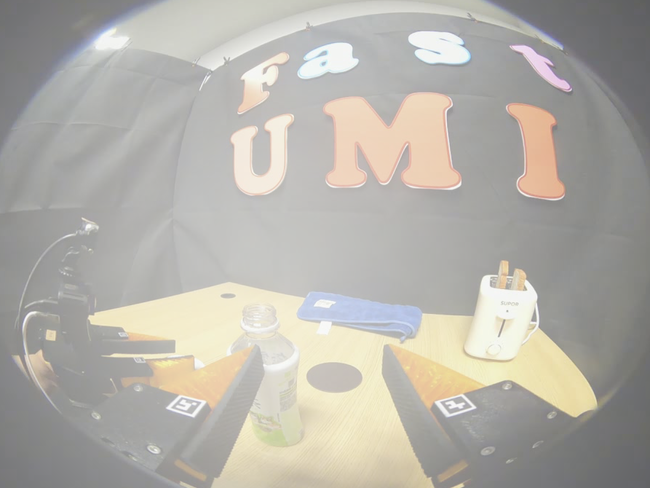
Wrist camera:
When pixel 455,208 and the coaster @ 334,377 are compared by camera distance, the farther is pixel 455,208.
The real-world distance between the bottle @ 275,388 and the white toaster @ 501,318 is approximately 38.8 cm.
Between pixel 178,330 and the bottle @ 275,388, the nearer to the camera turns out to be the bottle @ 275,388.
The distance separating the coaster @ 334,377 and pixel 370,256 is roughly 36.8 cm.
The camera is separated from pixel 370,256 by 61.2 cm.
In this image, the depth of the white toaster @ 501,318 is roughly 31.2 cm.
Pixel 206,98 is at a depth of 86.9 cm.
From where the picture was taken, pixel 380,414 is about 23.4 cm away.
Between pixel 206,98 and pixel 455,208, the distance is 124.0 cm.
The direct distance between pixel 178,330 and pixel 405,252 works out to 60.0 cm.
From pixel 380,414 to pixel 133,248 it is 110.2 cm.
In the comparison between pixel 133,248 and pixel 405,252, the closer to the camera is pixel 405,252.
